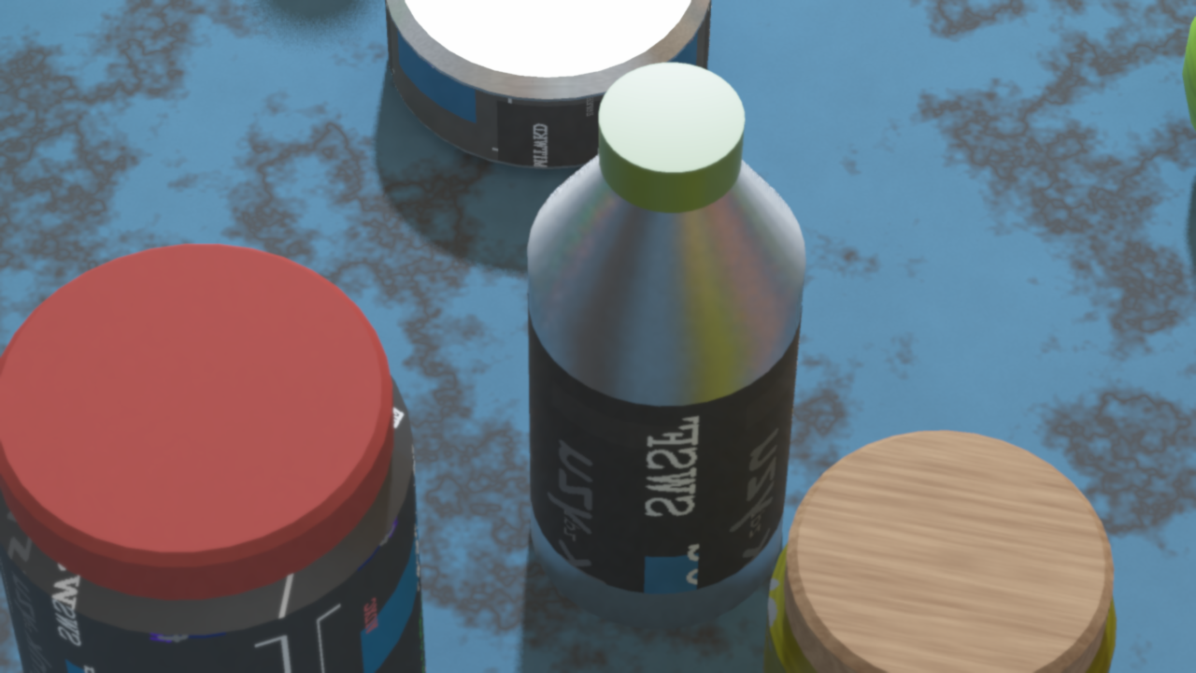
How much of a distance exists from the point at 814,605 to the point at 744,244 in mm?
90

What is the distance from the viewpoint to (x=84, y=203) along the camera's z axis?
89.2cm

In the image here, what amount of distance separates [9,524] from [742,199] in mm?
169

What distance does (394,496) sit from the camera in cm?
67.4

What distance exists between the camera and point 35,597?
0.67 m

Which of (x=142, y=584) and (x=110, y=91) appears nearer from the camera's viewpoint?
(x=142, y=584)

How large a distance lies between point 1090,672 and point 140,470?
0.19 metres

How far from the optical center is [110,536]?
645 millimetres

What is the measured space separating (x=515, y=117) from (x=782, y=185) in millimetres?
73

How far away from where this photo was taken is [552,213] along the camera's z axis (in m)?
0.75

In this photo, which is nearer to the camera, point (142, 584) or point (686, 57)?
point (142, 584)

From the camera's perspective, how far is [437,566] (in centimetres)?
82.4

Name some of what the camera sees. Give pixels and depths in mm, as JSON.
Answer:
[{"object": "bottle", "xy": [662, 359], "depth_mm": 733}]

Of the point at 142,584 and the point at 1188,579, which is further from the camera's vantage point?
the point at 1188,579

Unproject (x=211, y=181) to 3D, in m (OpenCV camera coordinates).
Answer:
(-0.100, -0.040, 0.897)

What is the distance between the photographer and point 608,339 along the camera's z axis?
0.73 metres

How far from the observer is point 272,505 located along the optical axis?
650 millimetres

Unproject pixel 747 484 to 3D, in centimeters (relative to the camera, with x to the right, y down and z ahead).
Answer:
(3.4, 3.3, 77.9)
